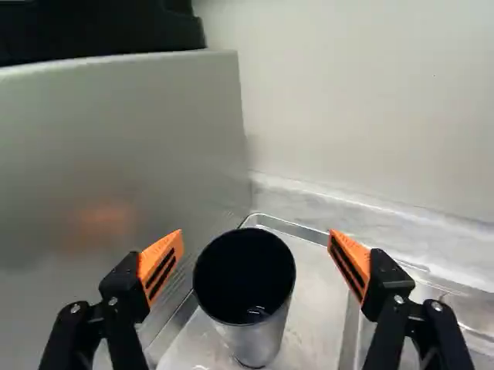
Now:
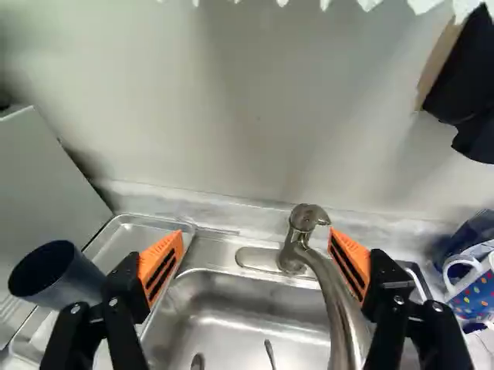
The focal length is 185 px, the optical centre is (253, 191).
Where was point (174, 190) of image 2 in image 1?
[336, 192]
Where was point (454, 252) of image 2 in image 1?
out of view
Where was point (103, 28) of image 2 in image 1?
out of view
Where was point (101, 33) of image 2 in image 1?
out of view
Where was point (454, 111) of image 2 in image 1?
out of view
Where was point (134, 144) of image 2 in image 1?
[314, 123]
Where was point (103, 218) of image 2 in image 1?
[244, 214]
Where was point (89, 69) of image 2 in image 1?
[309, 13]
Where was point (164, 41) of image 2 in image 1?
out of view
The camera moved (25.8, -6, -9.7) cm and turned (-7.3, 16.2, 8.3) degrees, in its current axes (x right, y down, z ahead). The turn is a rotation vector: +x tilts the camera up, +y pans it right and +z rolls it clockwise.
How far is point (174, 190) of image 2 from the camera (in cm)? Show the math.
In image 1: (336, 192)
Lens distortion: small
With the camera's turn undone = (336, 192) rotated by (7.3, -16.2, -8.3) degrees = (277, 162)
Shift in x = 277 - 174 = 103 px
Pixels from centre = 277 - 253 = 24 px
Depth = (focal length * move right - pixels from centre * move ahead) / shift = (185 * 25.8 - 24 * (-9.7)) / 103 = (4773 - (-232.8)) / 103 = 5005.8 / 103 = 48.6 cm
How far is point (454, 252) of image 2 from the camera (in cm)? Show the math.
In image 1: out of view, so can't triangulate
Depth ~ 35.2 cm
